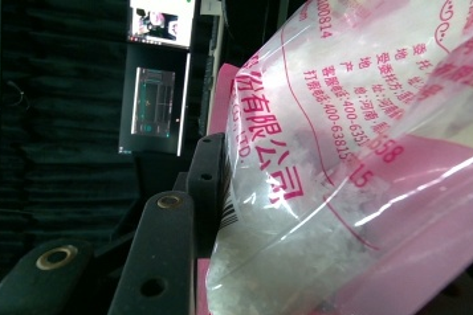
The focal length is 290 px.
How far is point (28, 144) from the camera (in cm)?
196.6
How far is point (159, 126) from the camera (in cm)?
162.3
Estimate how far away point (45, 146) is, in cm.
196.4
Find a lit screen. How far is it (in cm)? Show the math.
Location: (159, 20)
Edge pixels: (130, 21), (191, 24)
Size in the image = √((191 - 130)² + (24 - 21)²) = 61 px
Actual size ≈ 33.6 cm
Distance from the camera = focal length × actual size / size in the image = 290 × 33.6 / 61 = 159.7 cm
